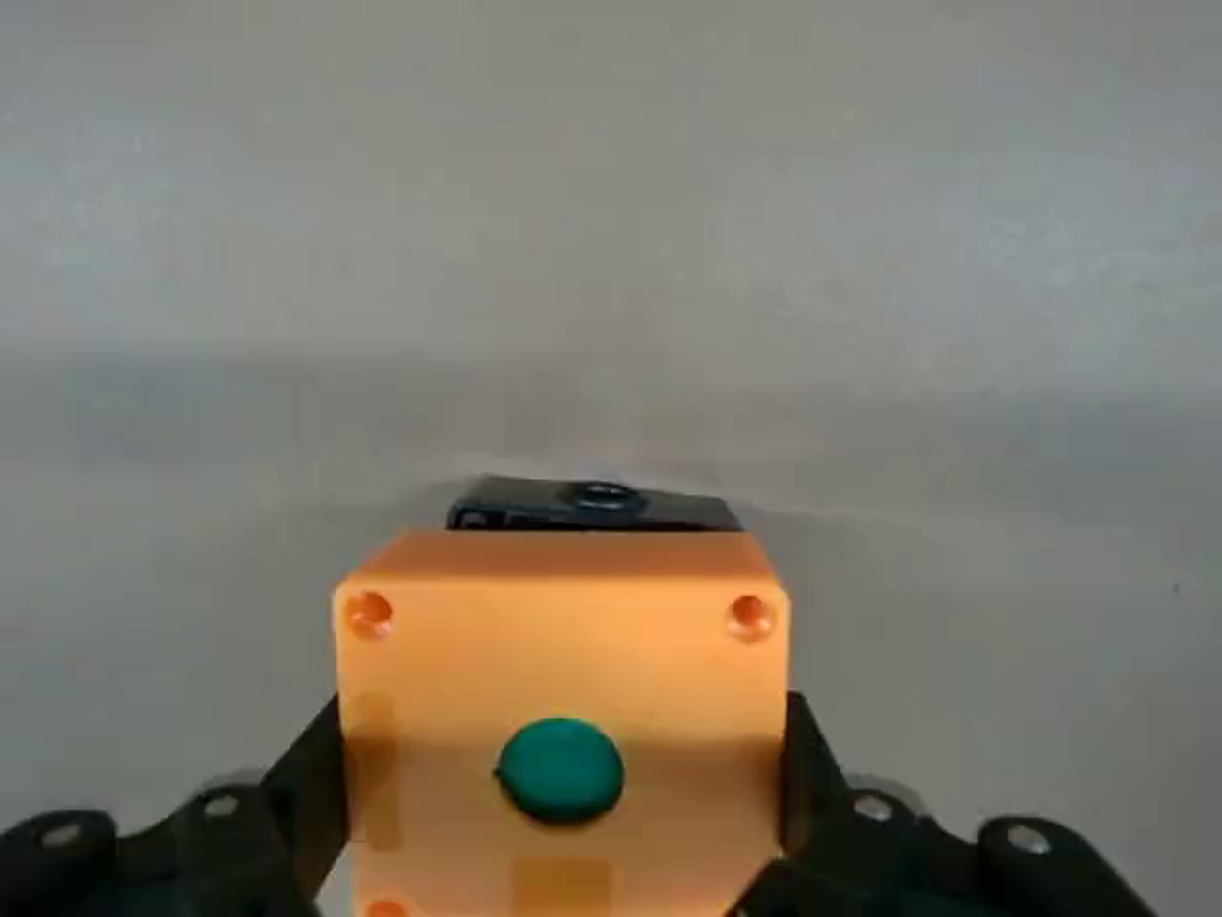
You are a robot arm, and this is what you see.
Q1. Measure the straight-line distance from the orange button box located at (558, 640) to the green button located at (558, 770). Round it.
A1. Approximately 1 inch.

Q2. 2 inches of clearance, enough for the green button? (yes/no)
A2. Yes.

